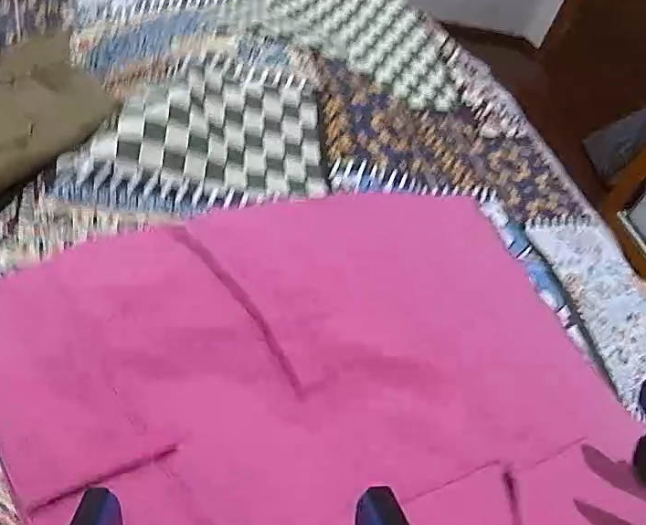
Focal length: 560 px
Locate the pink pants with one point. It may not be in the frame, in which case answer 'missing'.
(x=281, y=393)

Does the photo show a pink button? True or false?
False.

Relative to the camera, is the spot at (x=22, y=284) nearer than the spot at (x=230, y=106)? True or false?
True.

Does the photo show a patchwork quilt? True or false?
True.

